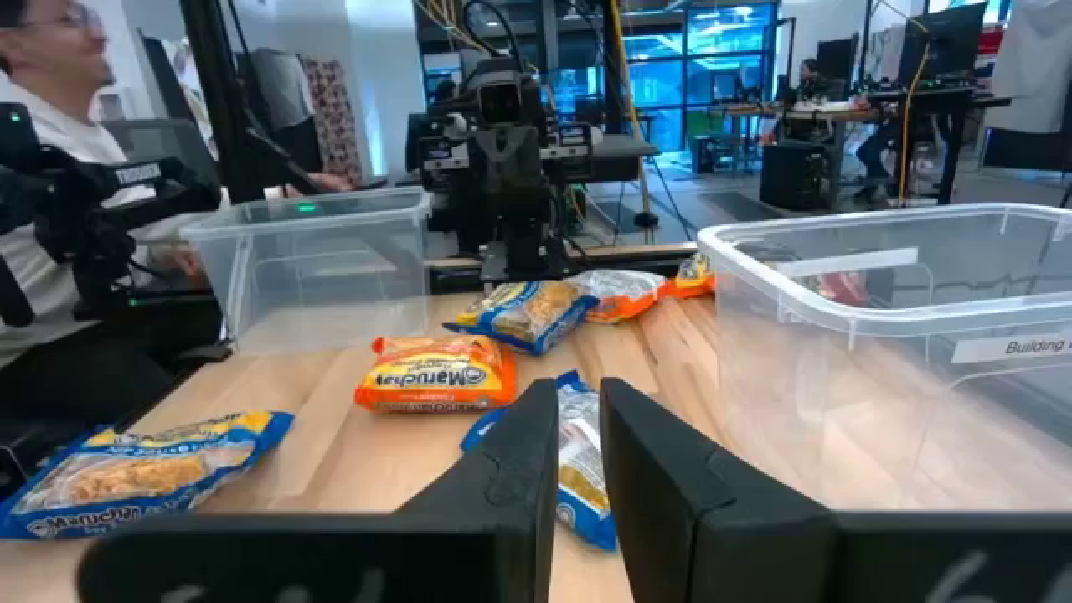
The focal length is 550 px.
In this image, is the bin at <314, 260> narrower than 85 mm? No.
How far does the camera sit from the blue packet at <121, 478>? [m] 0.353 m, roughly.
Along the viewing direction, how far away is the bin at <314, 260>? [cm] Somewhere near 52.9 cm.
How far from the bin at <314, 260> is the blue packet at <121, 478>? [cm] I get 24.2 cm.
